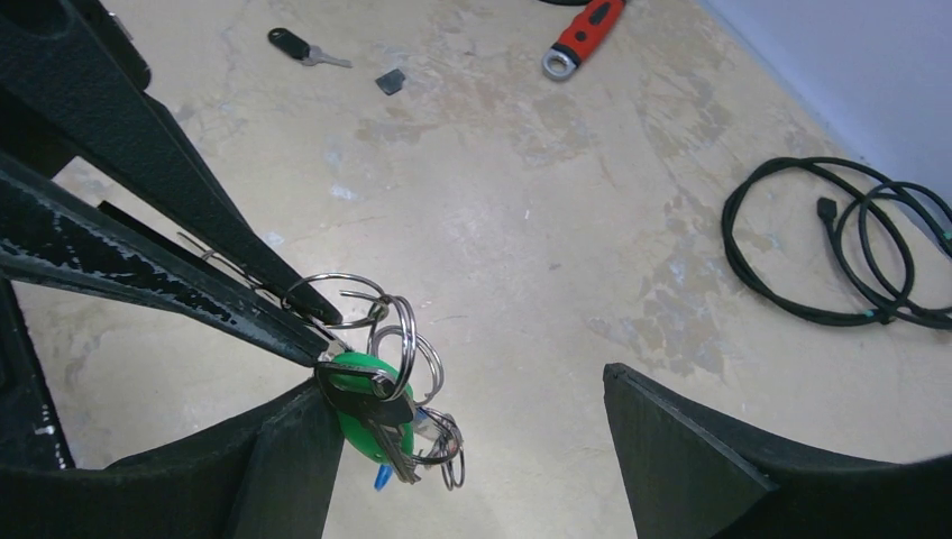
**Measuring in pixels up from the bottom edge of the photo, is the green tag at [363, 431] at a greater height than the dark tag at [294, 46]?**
no

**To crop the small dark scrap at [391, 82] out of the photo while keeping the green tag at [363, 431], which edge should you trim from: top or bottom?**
top

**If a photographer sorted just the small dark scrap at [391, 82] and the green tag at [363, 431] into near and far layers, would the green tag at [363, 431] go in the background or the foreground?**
the foreground

